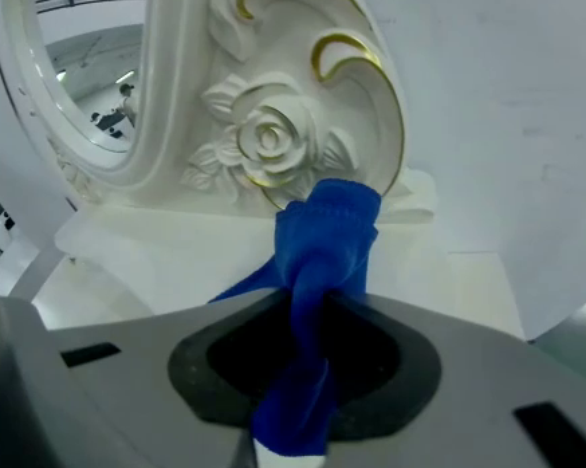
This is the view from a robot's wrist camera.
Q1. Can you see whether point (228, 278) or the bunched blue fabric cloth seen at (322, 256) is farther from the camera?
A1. point (228, 278)

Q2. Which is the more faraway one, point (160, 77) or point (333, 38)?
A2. point (160, 77)

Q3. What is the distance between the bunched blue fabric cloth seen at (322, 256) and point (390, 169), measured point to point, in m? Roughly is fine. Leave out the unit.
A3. 0.07

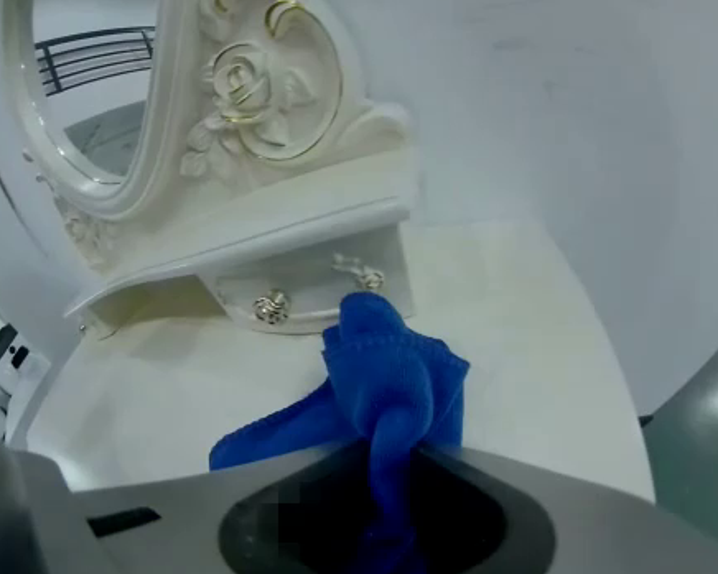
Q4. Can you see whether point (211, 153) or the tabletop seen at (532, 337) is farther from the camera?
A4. point (211, 153)

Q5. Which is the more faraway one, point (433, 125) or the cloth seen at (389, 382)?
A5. point (433, 125)

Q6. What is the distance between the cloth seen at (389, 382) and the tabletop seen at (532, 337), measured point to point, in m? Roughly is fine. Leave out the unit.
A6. 0.10

